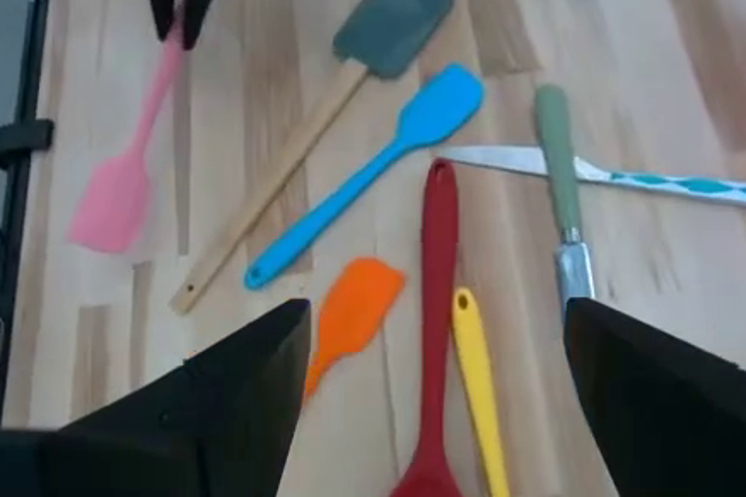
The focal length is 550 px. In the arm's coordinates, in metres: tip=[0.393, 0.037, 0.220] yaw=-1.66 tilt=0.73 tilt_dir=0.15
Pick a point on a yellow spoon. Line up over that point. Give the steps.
Yellow spoon: at (489, 402)
Spot straight below the gripper: (486, 388)
Offset right in the picture ≈ 0.001 m
Offset up in the picture ≈ -0.008 m
Picture right, in the arm's axes = (cos(yaw), sin(yaw)) = (cos(-1.66), sin(-1.66)) = (-0.089, -0.996)
Picture up, in the arm's axes = (-sin(yaw), cos(yaw)) = (0.996, -0.089)
Move = offset right × picture right + offset up × picture up = 0.001 × (-0.089, -0.996) + (-0.008) × (0.996, -0.089) = (-0.008, 0.000) m
New position = tip + move = (0.393, 0.037) + (-0.008, 0.000) = (0.385, 0.037) m
Length of the move = √((-0.008)² + 0.000²) = 0.008 m
Already lined up (within 0.02 m)? 0.008 < 0.02, so yes
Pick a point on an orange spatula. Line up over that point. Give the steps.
Orange spatula: at (345, 316)
Spot straight below the gripper: (486, 388)
Offset right in the picture ≈ -0.085 m
Offset up in the picture ≈ 0.044 m
Picture right, in the arm's axes = (cos(yaw), sin(yaw)) = (cos(-1.66), sin(-1.66)) = (-0.089, -0.996)
Picture up, in the arm's axes = (-sin(yaw), cos(yaw)) = (0.996, -0.089)
Move = offset right × picture right + offset up × picture up = -0.085 × (-0.089, -0.996) + 0.044 × (0.996, -0.089) = (0.051, 0.081) m
New position = tip + move = (0.393, 0.037) + (0.051, 0.081) = (0.444, 0.118) m
Length of the move = √(0.051² + 0.081²) = 0.096 m
Already lined up (within 0.02 m)? 0.096 ≥ 0.02, so no
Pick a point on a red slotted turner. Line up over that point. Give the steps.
Red slotted turner: at (425, 344)
Spot straight below the gripper: (486, 388)
Offset right in the picture ≈ -0.033 m
Offset up in the picture ≈ 0.024 m
Picture right, in the arm's axes = (cos(yaw), sin(yaw)) = (cos(-1.66), sin(-1.66)) = (-0.089, -0.996)
Picture up, in the arm's axes = (-sin(yaw), cos(yaw)) = (0.996, -0.089)
Move = offset right × picture right + offset up × picture up = -0.033 × (-0.089, -0.996) + 0.024 × (0.996, -0.089) = (0.027, 0.031) m
New position = tip + move = (0.393, 0.037) + (0.027, 0.031) = (0.420, 0.068) m
Length of the move = √(0.027² + 0.031²) = 0.041 m
Already lined up (within 0.02 m)? 0.041 ≥ 0.02, so no
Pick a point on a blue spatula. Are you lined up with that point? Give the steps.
Blue spatula: at (362, 171)
Spot straight below the gripper: (486, 388)
Offset right in the picture ≈ -0.075 m
Offset up in the picture ≈ 0.140 m
Picture right, in the arm's axes = (cos(yaw), sin(yaw)) = (cos(-1.66), sin(-1.66)) = (-0.089, -0.996)
Picture up, in the arm's axes = (-sin(yaw), cos(yaw)) = (0.996, -0.089)
Move = offset right × picture right + offset up × picture up = -0.075 × (-0.089, -0.996) + 0.140 × (0.996, -0.089) = (0.146, 0.062) m
New position = tip + move = (0.393, 0.037) + (0.146, 0.062) = (0.539, 0.099) m
Length of the move = √(0.146² + 0.062²) = 0.159 m
Lined up (within 0.02 m)? 0.159 ≥ 0.02, so no
